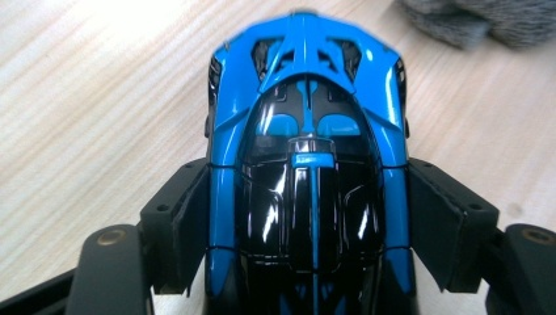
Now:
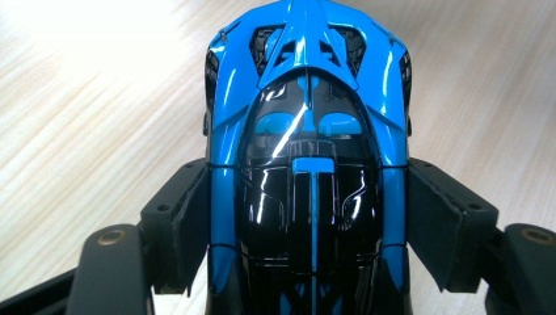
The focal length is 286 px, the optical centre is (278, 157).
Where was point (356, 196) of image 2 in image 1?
moved
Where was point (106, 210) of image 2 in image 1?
[118, 151]
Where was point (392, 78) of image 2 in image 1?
moved
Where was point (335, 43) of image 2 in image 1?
moved
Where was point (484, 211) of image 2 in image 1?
on the gripper
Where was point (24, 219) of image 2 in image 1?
[6, 157]
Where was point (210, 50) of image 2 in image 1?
moved
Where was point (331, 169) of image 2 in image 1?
moved
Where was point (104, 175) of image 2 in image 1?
[115, 105]
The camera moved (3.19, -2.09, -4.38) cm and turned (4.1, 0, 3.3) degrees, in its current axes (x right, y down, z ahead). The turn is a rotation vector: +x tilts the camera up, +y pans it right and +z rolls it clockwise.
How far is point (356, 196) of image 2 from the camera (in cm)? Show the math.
Same point in image 1: it moved, so can't triangulate
Estimated depth: about 7.6 cm
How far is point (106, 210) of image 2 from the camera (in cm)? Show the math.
Same point in image 1: (118, 151)
Lens distortion: small
Without the rotation = (118, 151) rotated by (-4.1, 0, -3.3) degrees = (118, 181)
Parallax in y = 181 - 210 = -29 px
Pixels from centre = 181 - 157 = 24 px
Depth = (focal length * move down - pixels from centre * move ahead) / parallax = (286 * (-2.09) - 24 * (-4.38)) / (-29) = (-597.74 - (-105.12)) / (-29) = -492.62 / (-29) = 17.0 cm
